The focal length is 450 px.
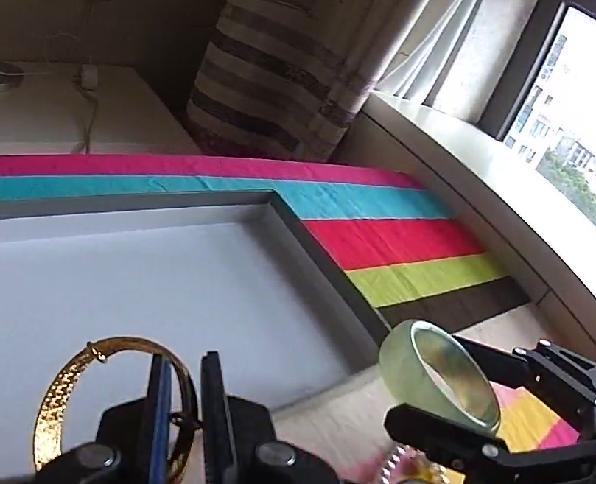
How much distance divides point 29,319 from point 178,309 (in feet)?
0.303

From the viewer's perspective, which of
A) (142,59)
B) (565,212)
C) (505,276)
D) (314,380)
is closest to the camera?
(314,380)

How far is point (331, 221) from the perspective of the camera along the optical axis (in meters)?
0.447

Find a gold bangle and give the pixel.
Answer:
(60, 406)

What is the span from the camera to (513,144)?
38.53 inches

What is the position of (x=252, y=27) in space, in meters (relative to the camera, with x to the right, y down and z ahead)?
(-0.066, -0.391, 0.766)

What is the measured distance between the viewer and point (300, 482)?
7.2 cm

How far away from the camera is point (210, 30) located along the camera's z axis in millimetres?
1024

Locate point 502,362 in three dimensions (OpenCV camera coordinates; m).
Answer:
(0.119, 0.065, 0.234)

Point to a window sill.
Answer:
(520, 200)

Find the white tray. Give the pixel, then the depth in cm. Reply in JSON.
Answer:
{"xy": [71, 288], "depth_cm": 24.5}

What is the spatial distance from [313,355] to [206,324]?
0.243 feet

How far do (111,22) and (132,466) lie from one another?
1025 millimetres

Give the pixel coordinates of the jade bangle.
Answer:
[446,373]

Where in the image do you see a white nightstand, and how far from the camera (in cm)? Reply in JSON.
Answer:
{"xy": [34, 111], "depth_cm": 65.4}

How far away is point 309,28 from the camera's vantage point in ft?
2.518

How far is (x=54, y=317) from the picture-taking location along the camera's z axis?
0.224 meters

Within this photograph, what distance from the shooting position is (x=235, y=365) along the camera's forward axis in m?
0.260

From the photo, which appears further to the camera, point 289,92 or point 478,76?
point 478,76

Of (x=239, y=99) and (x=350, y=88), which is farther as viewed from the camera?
(x=239, y=99)

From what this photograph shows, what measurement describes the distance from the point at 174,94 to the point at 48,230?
91.6 centimetres

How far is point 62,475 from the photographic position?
0.064 m
